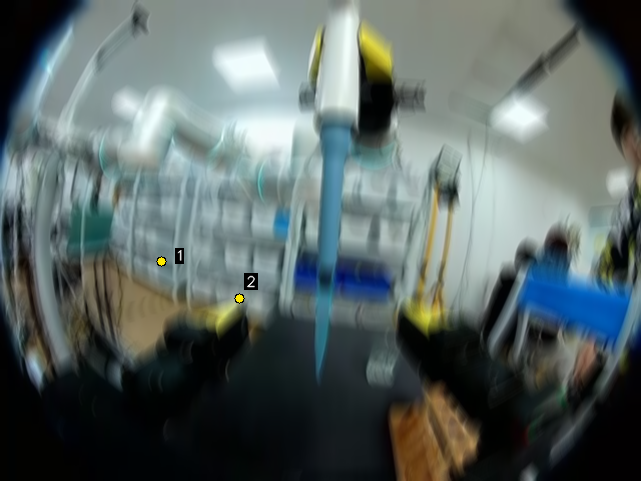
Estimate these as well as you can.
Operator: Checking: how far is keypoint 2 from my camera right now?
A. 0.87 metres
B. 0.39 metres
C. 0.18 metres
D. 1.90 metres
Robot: D
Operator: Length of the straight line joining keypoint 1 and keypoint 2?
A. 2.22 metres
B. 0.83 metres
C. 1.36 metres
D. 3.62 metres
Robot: C
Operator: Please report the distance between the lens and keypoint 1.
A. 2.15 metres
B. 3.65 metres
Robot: A
